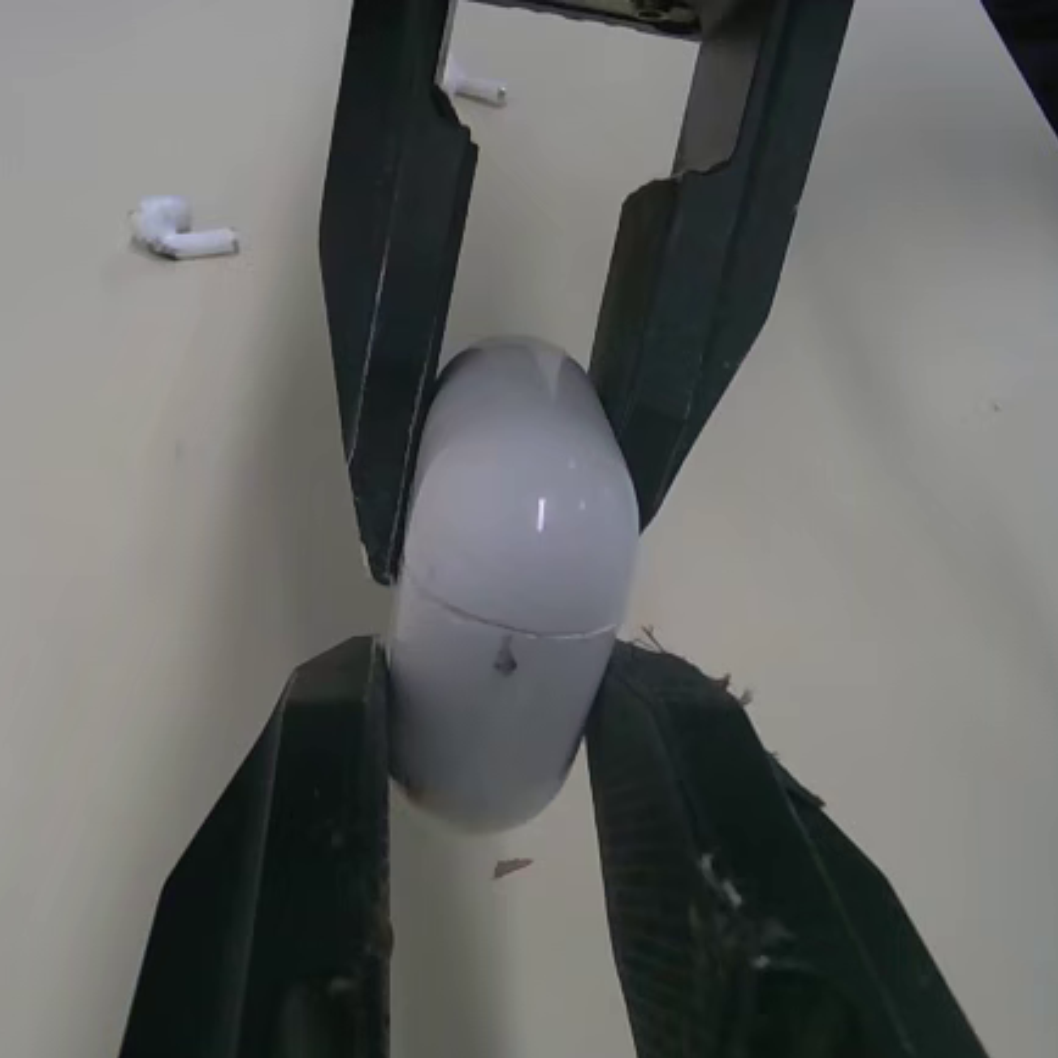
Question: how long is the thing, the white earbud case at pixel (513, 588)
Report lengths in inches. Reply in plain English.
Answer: The maximum extent of the white earbud case at pixel (513, 588) is roughly 2.0 in.

